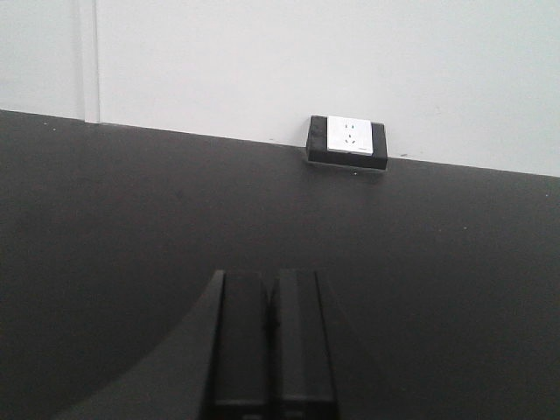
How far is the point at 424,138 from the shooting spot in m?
0.866

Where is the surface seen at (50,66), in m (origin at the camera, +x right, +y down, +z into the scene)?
(-0.410, -0.234, 0.822)

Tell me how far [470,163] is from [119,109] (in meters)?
0.711

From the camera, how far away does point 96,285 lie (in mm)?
394

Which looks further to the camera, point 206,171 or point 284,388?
point 206,171

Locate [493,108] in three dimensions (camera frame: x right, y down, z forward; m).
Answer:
(0.433, -0.160, 0.836)

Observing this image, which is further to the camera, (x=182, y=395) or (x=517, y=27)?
(x=517, y=27)

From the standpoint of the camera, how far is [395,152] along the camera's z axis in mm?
879

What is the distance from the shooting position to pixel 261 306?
0.099m

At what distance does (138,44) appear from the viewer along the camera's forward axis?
2.631 feet

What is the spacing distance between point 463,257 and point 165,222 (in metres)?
0.362

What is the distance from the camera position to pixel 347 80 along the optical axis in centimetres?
82.1

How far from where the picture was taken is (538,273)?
0.514 m

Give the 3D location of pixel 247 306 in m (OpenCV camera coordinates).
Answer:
(-0.005, 0.026, 0.099)

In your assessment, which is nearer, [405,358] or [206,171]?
[405,358]

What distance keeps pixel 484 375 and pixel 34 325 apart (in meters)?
0.358

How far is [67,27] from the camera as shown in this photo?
2.599ft

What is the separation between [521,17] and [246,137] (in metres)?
0.541

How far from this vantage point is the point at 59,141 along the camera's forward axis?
2.413ft

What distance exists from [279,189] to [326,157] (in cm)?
17.4

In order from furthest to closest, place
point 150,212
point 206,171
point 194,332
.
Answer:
point 206,171
point 150,212
point 194,332

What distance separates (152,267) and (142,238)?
0.059m

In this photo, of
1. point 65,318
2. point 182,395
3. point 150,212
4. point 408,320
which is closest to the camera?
point 182,395
